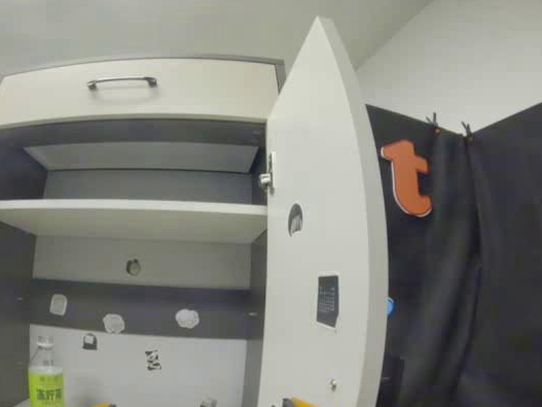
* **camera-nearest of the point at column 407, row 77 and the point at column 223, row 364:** the point at column 223, row 364
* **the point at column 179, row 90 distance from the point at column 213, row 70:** 82 mm
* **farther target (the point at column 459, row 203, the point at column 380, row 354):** the point at column 459, row 203
